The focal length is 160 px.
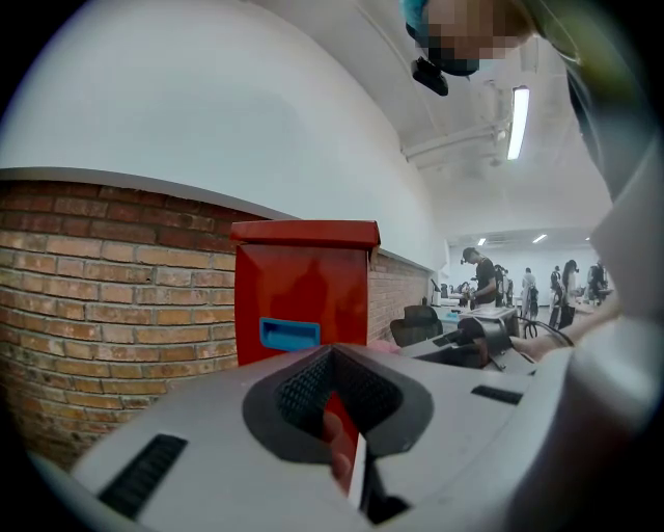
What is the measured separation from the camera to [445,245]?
3.137m

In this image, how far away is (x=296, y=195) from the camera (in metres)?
0.519

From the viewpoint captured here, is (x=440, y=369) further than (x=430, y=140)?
No

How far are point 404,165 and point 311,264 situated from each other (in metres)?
1.995

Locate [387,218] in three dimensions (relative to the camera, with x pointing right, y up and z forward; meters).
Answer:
(0.411, 0.345, 1.063)

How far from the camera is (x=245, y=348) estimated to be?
188 millimetres

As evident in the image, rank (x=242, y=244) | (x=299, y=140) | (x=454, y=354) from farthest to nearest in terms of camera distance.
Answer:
(x=299, y=140) > (x=242, y=244) > (x=454, y=354)

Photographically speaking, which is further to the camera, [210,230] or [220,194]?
[210,230]

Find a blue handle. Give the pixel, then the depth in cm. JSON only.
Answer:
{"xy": [289, 333], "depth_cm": 17.7}

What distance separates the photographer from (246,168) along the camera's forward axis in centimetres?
38.8

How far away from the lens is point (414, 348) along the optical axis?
0.166 metres

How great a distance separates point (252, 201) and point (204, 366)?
0.558 m

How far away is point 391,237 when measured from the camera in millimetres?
1105

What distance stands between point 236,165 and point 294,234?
39.8cm

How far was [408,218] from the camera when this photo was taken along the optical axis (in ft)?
4.737

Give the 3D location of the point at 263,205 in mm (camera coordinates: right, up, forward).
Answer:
(-203, 185, 433)

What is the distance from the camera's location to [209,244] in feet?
1.417

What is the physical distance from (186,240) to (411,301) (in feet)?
7.423
